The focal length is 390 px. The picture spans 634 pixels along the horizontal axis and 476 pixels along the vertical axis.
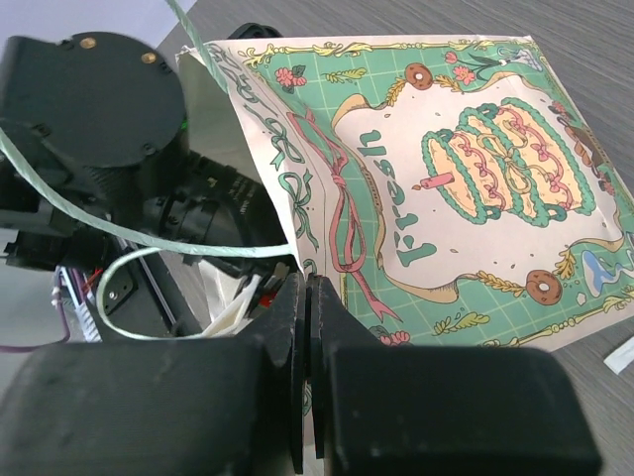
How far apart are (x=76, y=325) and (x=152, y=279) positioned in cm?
15.5

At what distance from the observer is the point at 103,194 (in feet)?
0.56

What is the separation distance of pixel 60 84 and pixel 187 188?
0.261 ft

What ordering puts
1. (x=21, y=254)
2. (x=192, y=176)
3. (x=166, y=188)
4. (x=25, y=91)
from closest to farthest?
(x=25, y=91)
(x=166, y=188)
(x=192, y=176)
(x=21, y=254)

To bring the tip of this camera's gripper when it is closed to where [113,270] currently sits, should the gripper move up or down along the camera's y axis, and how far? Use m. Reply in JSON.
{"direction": "down", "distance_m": 0.028}

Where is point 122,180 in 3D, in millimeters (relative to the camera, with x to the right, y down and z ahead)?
(-79, -23, 156)

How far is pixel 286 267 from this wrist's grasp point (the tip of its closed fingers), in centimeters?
6.5

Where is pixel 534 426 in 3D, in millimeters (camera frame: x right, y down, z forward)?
(17, 15, 31)

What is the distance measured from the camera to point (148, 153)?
14.6 cm

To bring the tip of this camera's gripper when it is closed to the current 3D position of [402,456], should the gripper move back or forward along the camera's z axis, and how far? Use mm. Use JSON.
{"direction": "back", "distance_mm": 119}

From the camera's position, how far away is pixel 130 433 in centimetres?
3.0

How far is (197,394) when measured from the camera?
0.116ft

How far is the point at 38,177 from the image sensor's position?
0.574 feet

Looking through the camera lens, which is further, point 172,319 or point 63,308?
point 63,308

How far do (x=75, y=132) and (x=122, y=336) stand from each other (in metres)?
0.46

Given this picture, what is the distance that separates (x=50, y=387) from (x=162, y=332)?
0.51 meters

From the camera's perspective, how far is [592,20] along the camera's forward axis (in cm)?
37.1

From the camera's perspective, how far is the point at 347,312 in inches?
4.02

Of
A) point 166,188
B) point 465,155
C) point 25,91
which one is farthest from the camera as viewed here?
point 465,155

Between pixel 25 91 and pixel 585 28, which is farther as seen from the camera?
pixel 585 28

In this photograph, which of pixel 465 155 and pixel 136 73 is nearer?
pixel 136 73

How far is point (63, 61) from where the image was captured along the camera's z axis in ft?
0.47

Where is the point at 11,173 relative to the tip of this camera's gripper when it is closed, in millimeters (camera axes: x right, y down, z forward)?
(-152, -51, 44)

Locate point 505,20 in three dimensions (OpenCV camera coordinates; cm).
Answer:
(19.9, -23.1, 40.8)

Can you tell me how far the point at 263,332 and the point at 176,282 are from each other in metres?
0.46

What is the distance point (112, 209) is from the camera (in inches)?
7.49

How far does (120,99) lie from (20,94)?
0.105 feet
